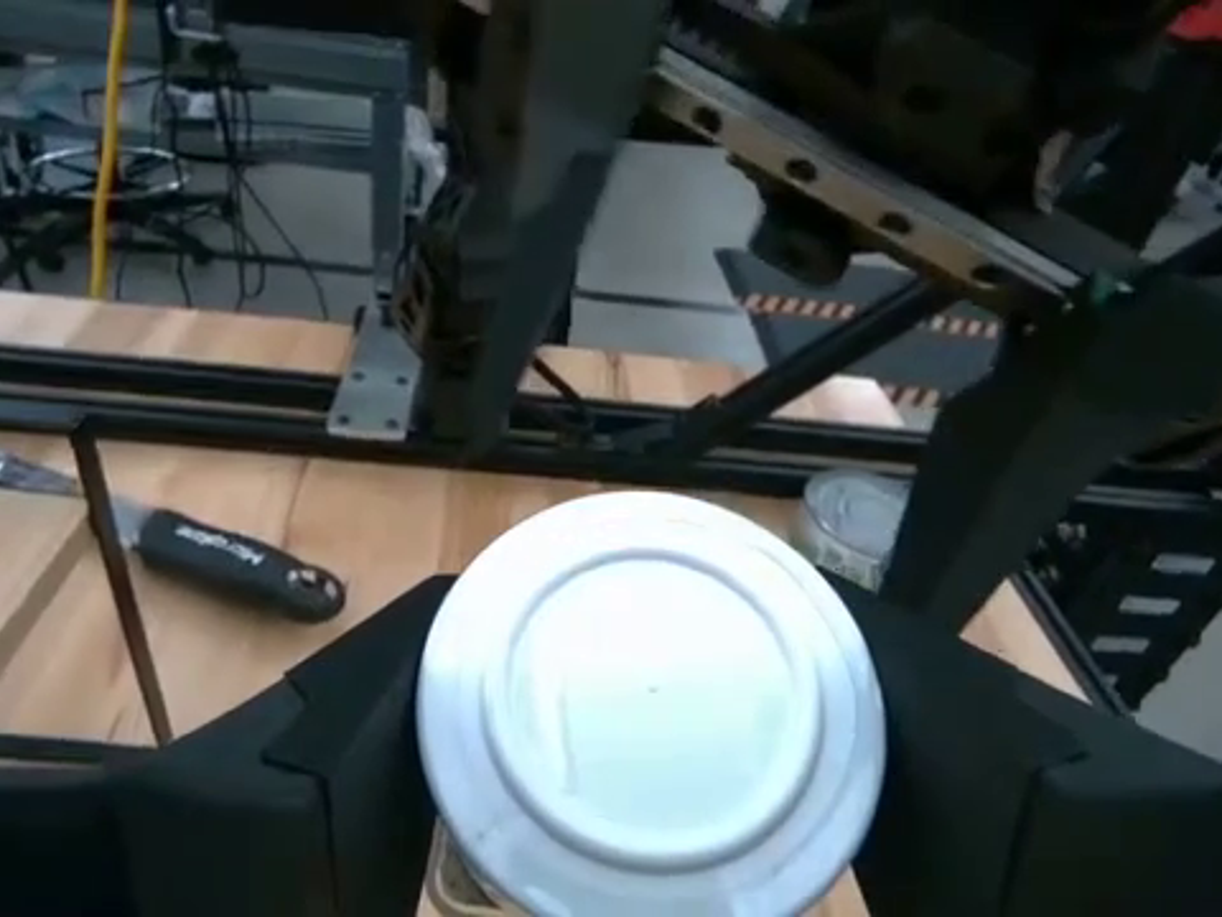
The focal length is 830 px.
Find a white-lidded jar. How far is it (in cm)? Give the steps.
Pixel: (655, 704)
Edge pixels: (418, 704), (879, 704)
Apparent size = 879 − 418 = 461 px
Real size ≈ 4.5 cm
Distance from the camera = focal length × real size ÷ apparent size = 830 × 4.5 ÷ 461 = 8.1 cm
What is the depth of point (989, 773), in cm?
6.3
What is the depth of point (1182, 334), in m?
0.13
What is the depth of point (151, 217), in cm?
236.9
